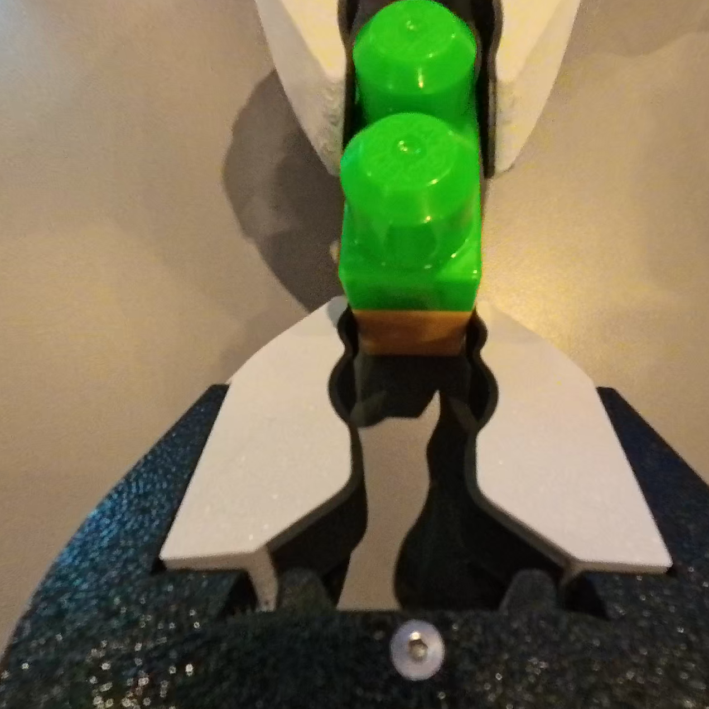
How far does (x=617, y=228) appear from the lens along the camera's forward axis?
154mm

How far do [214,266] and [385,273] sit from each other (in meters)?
0.10

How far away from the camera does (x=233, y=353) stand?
0.16 meters

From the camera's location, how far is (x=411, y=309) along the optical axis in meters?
0.11

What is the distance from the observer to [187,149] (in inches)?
7.40

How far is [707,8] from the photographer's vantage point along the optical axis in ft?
0.58

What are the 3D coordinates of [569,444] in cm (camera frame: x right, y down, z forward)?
(3.9, 1.6, 7.7)

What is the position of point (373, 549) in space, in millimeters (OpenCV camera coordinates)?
(7, 56, 135)

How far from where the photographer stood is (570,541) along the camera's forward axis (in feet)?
0.20

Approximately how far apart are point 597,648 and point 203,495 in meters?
0.06

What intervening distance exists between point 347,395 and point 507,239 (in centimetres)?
9.4

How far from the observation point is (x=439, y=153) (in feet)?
0.26

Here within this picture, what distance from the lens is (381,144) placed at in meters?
0.08

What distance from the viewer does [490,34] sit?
9.7 cm

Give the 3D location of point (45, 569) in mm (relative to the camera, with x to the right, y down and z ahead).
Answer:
(-87, 61, 146)
